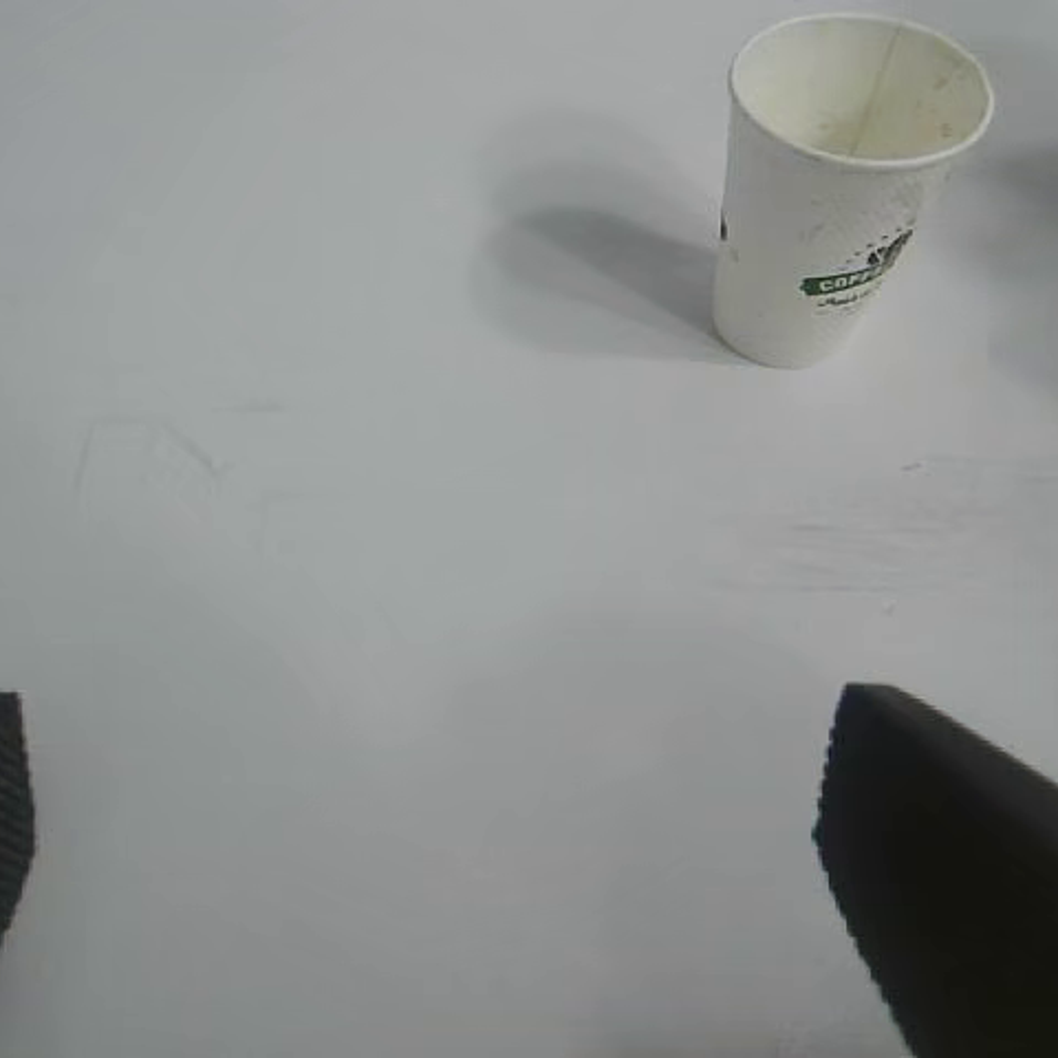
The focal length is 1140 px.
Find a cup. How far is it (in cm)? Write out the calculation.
Position in the image: (856, 109)
Opposite edges: (731, 120), (909, 239)
Apparent span = √((909 - 731)² + (239 - 120)²) = 214 px
Real span ≈ 7.2 cm
Distance = focal length · real span / apparent span = 1140 · 7.2 / 214 = 38.4 cm
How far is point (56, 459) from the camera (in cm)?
42.1
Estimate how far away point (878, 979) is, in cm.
11.4
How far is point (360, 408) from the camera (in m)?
0.432
